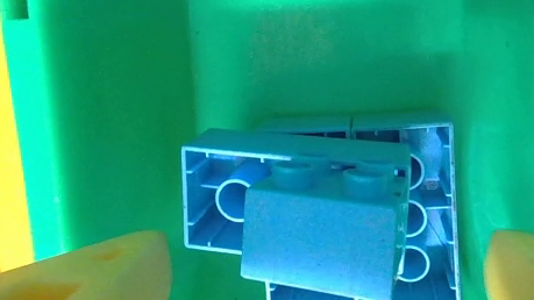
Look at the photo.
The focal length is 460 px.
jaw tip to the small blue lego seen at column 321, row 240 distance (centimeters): 1.4
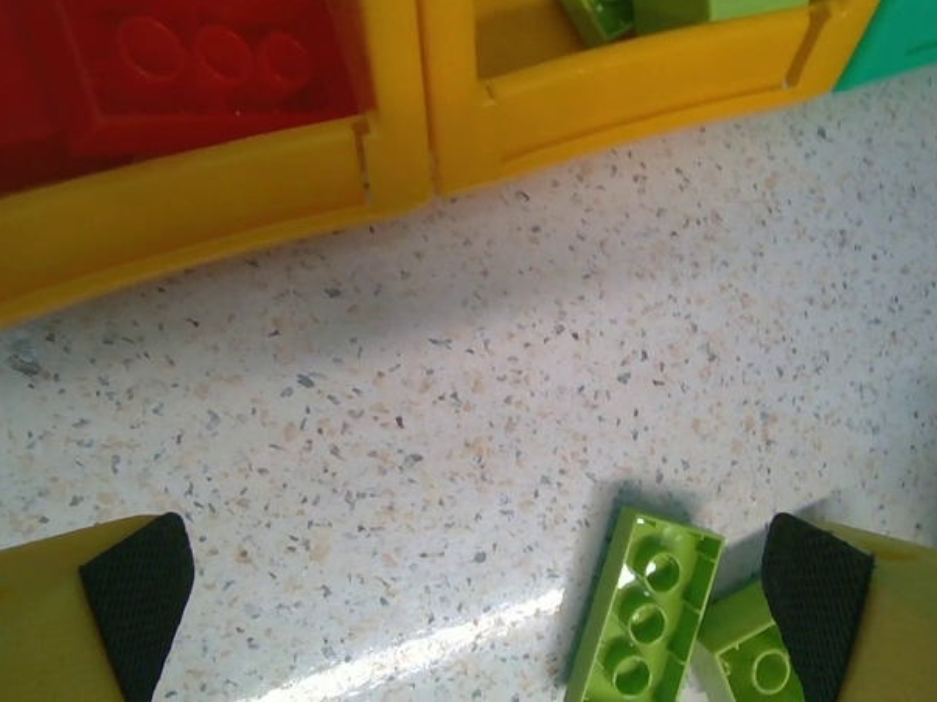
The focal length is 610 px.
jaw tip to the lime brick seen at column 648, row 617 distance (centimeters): 12.0
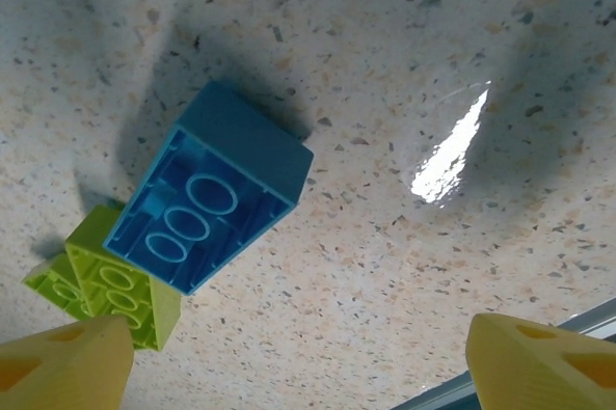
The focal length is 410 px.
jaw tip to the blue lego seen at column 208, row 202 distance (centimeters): 3.8
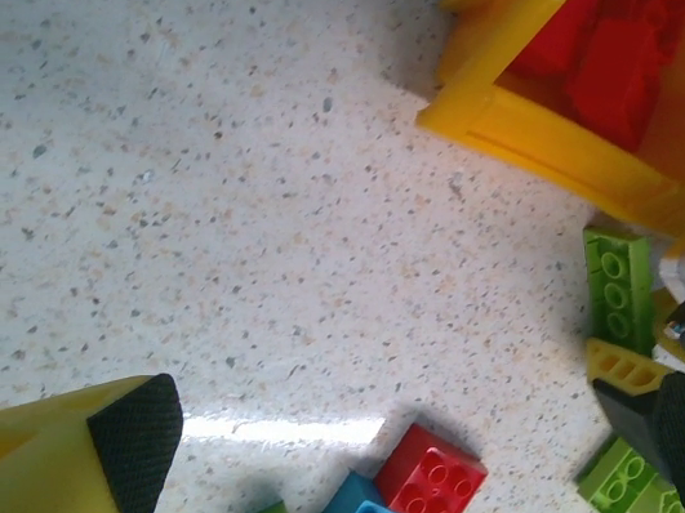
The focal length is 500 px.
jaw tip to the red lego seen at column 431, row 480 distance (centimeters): 14.0
